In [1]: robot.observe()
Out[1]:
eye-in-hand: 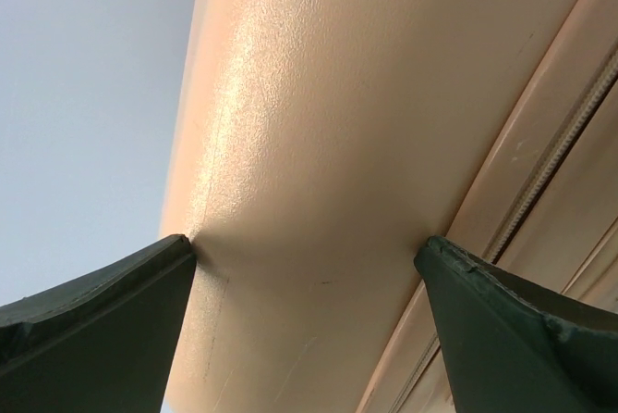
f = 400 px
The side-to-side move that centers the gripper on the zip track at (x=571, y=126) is 10 cm right.
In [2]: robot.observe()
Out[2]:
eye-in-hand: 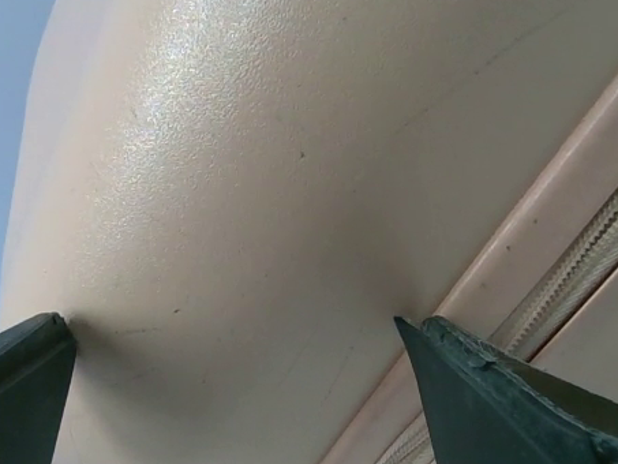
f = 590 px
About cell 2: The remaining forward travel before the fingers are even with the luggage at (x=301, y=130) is 1 cm.
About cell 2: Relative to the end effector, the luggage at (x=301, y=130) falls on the right.
